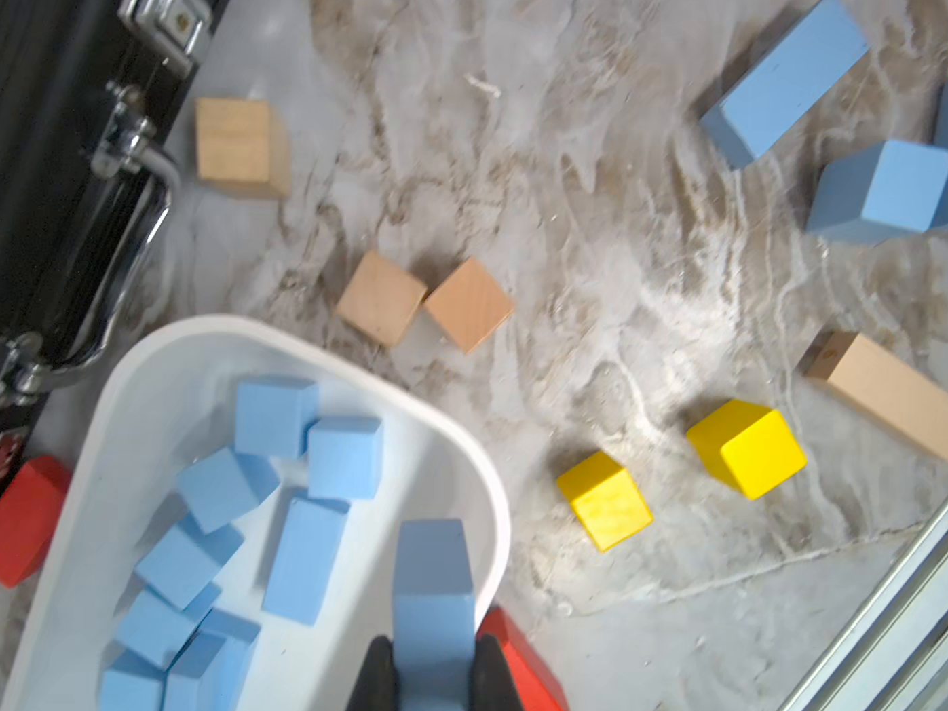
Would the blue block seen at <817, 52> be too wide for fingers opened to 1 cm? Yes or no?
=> Yes.
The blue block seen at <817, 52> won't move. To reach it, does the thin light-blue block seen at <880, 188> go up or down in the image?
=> Up.
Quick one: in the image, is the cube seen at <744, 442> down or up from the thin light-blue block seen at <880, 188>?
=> Down.
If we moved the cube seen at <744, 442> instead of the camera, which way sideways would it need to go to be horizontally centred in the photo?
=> Left.
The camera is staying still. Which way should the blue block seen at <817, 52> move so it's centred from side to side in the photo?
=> Left.
